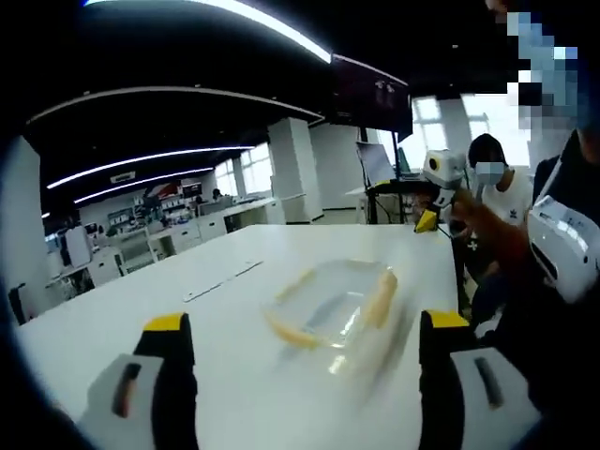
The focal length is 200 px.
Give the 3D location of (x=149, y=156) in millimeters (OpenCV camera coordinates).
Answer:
(-3837, -1681, 3541)

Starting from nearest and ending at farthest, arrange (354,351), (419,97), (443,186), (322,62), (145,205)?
(354,351) → (443,186) → (322,62) → (419,97) → (145,205)

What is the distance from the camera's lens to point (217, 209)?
4.035 m

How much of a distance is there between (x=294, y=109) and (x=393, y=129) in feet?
11.844

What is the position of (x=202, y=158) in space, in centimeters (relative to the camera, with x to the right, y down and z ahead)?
(-347.3, -222.1, 583.4)

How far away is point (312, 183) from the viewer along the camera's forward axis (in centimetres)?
471.5

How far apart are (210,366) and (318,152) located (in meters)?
5.449

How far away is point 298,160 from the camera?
4362 millimetres

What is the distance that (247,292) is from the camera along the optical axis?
45.6 centimetres

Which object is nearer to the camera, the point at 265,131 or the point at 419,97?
the point at 419,97

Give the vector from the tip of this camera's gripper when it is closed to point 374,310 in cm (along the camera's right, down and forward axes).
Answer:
(8.5, 5.3, 8.6)

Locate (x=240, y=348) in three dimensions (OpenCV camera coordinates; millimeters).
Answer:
(-108, 207, 270)

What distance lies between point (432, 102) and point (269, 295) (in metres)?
5.148

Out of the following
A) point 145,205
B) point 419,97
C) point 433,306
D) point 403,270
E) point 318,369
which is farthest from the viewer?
point 145,205

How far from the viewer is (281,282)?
0.487 metres

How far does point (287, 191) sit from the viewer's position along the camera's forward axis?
4694 millimetres

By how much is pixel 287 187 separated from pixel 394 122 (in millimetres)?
3864

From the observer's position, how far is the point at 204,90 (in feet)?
7.063

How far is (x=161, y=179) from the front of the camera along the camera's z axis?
520.9cm

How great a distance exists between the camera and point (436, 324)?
0.248ft

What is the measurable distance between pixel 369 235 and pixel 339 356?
536mm

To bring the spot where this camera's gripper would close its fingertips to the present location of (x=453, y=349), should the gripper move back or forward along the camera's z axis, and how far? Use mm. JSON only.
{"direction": "back", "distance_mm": 70}

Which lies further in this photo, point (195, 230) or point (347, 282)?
point (195, 230)

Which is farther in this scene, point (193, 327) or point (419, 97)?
point (419, 97)

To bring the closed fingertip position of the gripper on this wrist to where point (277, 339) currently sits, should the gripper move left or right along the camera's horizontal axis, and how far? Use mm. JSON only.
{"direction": "left", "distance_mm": 42}

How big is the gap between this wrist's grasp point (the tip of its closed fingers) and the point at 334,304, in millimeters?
267

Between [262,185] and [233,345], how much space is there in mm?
5900
